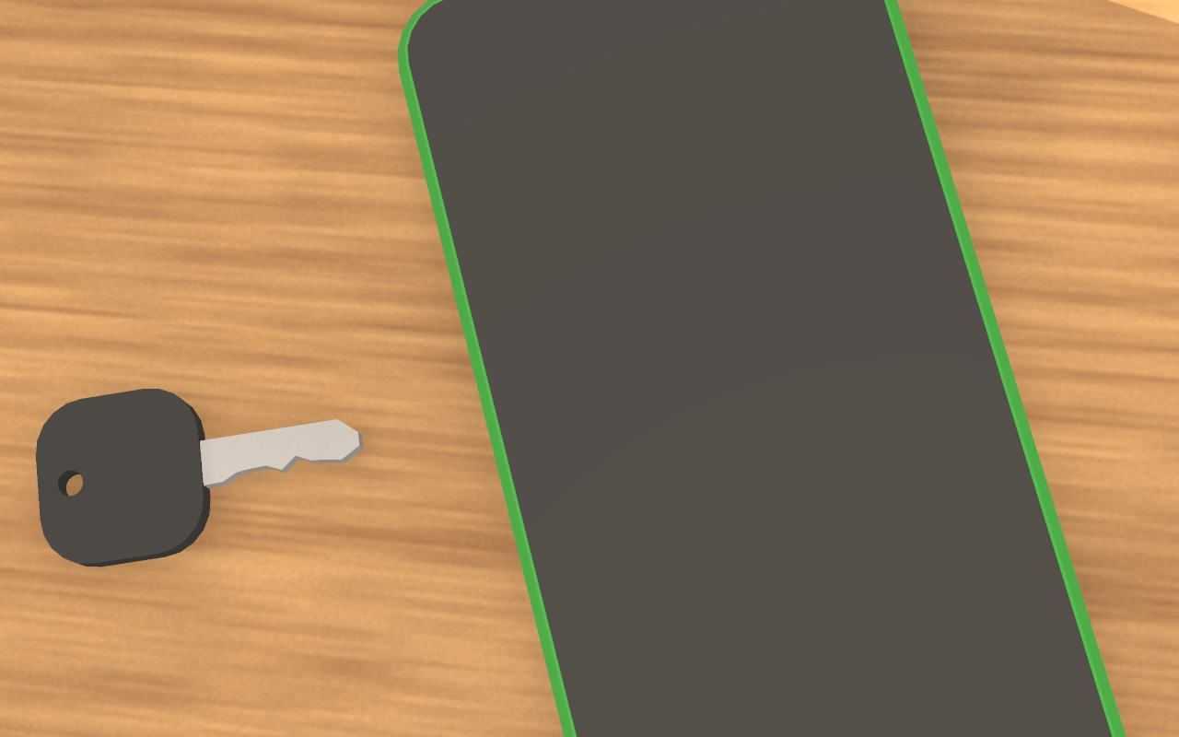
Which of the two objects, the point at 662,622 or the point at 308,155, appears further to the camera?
the point at 308,155

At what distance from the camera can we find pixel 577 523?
33.6 cm

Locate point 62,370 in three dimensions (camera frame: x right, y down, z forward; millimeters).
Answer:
(-83, 0, 362)

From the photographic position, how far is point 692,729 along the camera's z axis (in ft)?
1.073

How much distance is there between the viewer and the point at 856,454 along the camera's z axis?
0.333 metres

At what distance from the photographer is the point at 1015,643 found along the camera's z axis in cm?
32.4

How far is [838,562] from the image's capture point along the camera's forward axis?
0.330 m

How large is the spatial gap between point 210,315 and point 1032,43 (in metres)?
0.133

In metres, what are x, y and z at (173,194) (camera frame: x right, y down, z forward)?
(-0.066, -0.028, 0.366)

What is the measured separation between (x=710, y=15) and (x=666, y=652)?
97mm

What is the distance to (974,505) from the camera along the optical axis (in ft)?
1.078

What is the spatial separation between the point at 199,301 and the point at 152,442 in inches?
0.94

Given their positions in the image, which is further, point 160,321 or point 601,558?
point 160,321

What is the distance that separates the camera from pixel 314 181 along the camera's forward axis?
363 mm

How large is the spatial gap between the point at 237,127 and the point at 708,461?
95 millimetres

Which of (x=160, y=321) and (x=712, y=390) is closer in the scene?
(x=712, y=390)

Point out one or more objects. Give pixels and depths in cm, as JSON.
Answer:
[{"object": "key", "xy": [153, 472], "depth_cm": 35.2}]

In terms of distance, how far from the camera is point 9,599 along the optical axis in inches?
13.96
